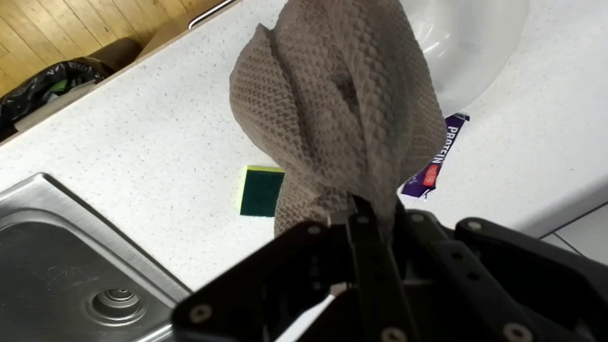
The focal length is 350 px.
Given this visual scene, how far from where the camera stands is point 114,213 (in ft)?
1.482

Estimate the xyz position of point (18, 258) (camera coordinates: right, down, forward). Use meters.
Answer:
(-0.378, 0.115, 0.459)

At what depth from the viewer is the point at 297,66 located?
16.6 cm

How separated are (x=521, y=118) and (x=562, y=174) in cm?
17.6

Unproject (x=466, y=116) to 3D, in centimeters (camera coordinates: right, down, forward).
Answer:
(22.3, -7.7, 48.5)

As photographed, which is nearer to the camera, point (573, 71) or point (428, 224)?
point (428, 224)

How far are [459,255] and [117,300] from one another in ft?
1.898

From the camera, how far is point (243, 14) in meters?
0.361

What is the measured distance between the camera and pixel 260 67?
17.1 centimetres

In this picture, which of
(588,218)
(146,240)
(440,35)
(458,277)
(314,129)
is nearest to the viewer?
(458,277)

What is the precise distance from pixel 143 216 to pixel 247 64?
0.361 m

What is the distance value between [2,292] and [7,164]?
216 mm

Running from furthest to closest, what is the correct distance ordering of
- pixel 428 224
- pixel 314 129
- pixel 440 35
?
pixel 440 35, pixel 314 129, pixel 428 224

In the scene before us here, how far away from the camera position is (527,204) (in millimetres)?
627

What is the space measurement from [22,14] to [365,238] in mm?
1305

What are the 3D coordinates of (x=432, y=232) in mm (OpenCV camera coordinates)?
(44, 21, 120)

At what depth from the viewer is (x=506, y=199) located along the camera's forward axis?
1.998ft

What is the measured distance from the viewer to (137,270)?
0.507m

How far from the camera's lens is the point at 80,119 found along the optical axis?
1.256ft

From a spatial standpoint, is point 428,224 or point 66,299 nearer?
point 428,224

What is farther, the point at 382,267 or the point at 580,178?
the point at 580,178

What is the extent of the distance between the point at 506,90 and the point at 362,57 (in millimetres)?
427

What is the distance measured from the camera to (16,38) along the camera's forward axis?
3.366 feet
